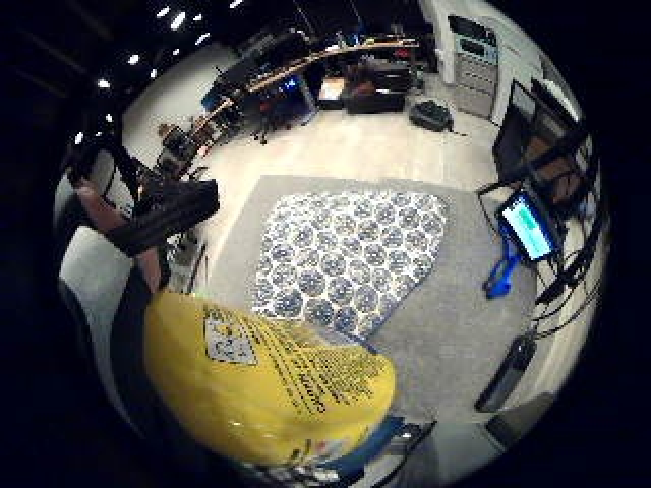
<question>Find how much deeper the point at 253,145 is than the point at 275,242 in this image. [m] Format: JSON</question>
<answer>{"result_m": 1.66}</answer>
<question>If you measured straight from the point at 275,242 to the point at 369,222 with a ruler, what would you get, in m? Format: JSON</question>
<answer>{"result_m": 0.16}</answer>
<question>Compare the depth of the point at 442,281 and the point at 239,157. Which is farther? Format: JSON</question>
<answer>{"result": "point at 239,157"}</answer>
